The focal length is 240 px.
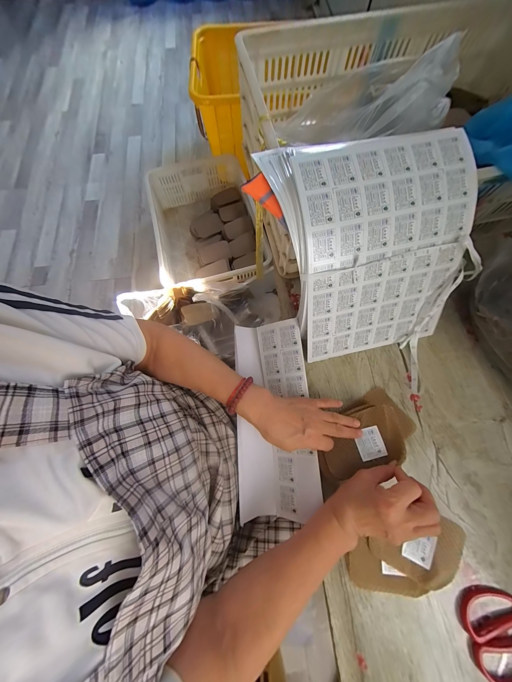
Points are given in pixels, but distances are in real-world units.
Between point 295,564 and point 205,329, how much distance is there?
1.860 ft

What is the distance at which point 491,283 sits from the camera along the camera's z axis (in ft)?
1.282

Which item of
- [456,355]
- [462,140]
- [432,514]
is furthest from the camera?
[456,355]

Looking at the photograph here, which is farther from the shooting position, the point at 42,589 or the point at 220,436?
the point at 220,436

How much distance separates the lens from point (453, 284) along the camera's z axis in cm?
39.2

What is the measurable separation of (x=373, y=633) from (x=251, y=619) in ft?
0.676

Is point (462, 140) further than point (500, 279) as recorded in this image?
No

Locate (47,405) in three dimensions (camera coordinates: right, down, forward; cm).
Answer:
(-14.8, 4.6, 16.8)

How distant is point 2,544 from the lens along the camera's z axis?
136 mm

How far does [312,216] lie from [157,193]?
1.325m

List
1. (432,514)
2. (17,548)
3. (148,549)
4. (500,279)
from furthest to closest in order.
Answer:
1. (500,279)
2. (432,514)
3. (148,549)
4. (17,548)

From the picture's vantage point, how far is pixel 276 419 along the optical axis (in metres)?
0.334

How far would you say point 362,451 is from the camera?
1.223 ft

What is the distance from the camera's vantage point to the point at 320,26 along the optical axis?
0.458m

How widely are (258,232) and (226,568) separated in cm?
67.2

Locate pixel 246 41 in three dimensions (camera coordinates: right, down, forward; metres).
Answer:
(-0.017, -0.579, 0.457)

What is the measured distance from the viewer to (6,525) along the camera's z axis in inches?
5.42

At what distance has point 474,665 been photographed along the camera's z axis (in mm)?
325

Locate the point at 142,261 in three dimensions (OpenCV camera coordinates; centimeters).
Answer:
(-58.4, -41.0, 121.2)

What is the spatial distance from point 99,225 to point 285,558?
1662mm

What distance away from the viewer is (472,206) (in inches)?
13.47

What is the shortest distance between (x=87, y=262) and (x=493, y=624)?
1755 mm

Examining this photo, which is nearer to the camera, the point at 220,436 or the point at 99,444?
the point at 99,444
